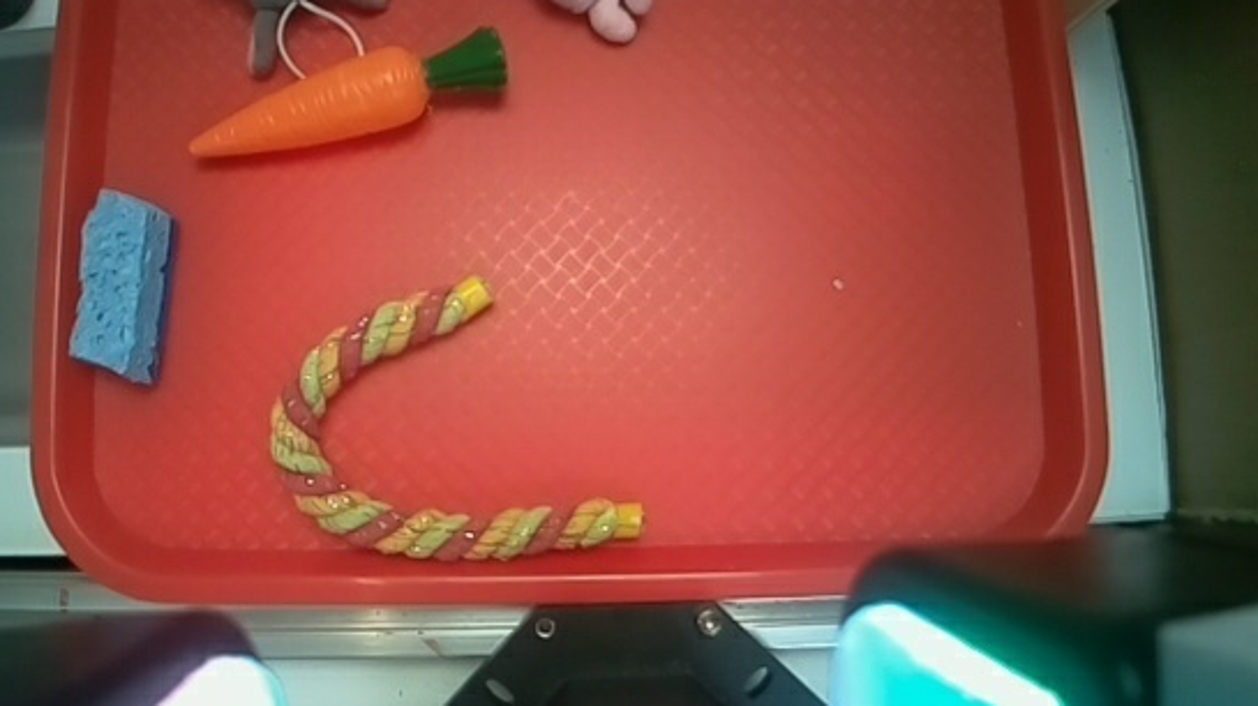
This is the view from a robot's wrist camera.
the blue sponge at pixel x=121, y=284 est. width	33 millimetres
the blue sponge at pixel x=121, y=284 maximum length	67 millimetres
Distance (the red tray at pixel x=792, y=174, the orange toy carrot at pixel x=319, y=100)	187 millimetres
